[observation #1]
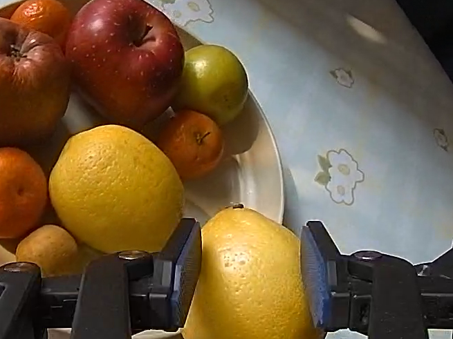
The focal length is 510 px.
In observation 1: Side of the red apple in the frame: left.
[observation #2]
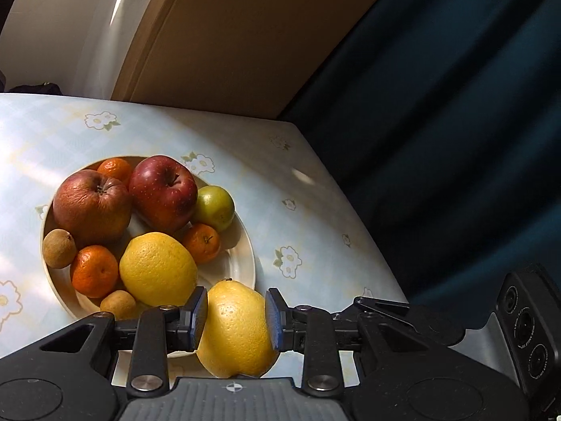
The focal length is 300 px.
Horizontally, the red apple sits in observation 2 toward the left.
